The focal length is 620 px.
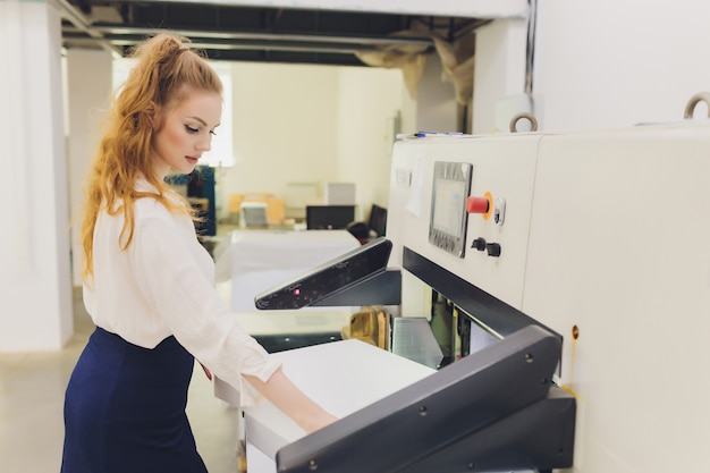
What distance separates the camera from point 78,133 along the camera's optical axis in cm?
568

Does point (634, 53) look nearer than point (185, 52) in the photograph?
No

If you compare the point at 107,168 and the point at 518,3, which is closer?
the point at 107,168

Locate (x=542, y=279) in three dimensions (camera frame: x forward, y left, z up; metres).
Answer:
(0.95, -0.29, -0.07)

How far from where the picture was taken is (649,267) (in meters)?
0.71

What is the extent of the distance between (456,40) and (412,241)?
3.55m

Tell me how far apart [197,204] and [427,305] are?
6.22 meters

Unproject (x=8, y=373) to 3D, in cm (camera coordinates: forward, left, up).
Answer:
(356, 199, -79)

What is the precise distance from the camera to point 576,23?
3.12 meters

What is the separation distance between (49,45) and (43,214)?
1.01 m

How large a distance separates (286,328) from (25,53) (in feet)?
9.39

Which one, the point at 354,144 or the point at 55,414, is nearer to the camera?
the point at 55,414

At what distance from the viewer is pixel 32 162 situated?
3.72 meters

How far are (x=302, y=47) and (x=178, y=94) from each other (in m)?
4.55

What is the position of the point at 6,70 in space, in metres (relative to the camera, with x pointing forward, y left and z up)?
(3.61, 2.03, 0.96)

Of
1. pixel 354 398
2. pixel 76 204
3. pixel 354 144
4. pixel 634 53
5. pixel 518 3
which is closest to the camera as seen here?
pixel 354 398

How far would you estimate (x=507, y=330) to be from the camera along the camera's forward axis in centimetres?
108

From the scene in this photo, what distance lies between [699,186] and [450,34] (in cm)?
443

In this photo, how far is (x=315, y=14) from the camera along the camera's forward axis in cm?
490

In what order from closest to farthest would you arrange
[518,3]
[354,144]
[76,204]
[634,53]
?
1. [634,53]
2. [518,3]
3. [76,204]
4. [354,144]

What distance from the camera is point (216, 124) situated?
1.15 metres

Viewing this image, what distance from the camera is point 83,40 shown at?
17.4ft

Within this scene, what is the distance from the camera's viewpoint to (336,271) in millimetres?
1606
